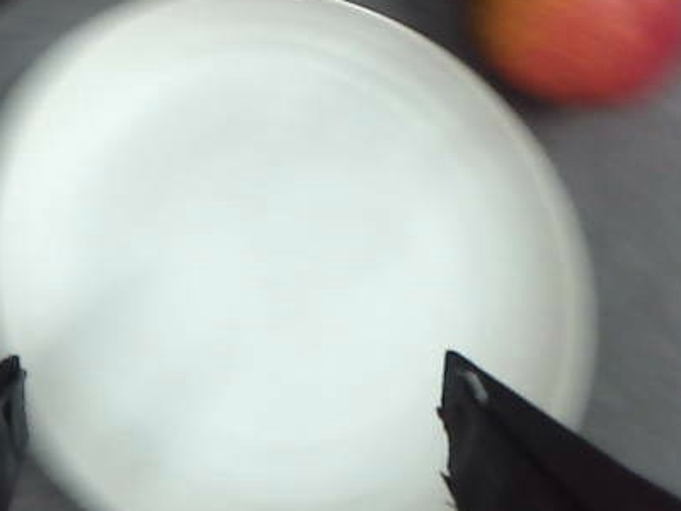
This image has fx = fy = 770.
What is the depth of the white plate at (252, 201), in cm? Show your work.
Actual span ≈ 20.8 cm
Opposite edges: (83, 503), (457, 63)
Apparent span = √((457 - 83)² + (503 - 63)²) = 577 px
Distance from the camera = focal length · actual span / apparent span = 770 · 20.8 / 577 = 27.8 cm
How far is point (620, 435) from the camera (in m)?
0.289
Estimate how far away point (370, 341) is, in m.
0.280
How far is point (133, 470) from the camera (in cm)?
24.3
